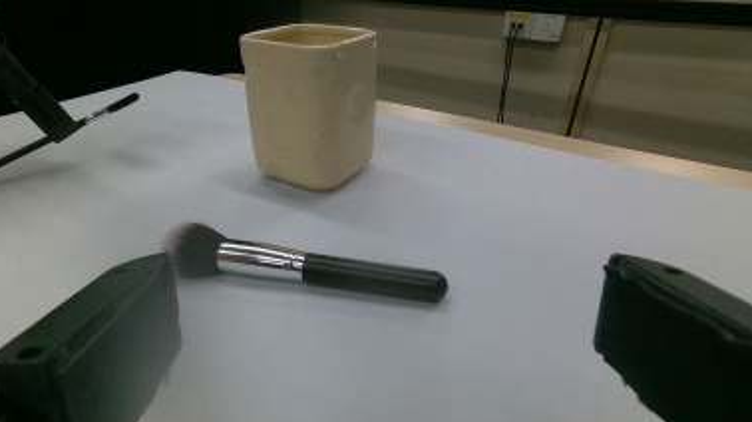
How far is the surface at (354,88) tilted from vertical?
about 1 degree
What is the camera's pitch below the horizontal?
about 31 degrees
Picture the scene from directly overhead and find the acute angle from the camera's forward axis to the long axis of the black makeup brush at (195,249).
about 84 degrees
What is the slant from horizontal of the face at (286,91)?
about 88 degrees
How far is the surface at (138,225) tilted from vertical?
about 90 degrees
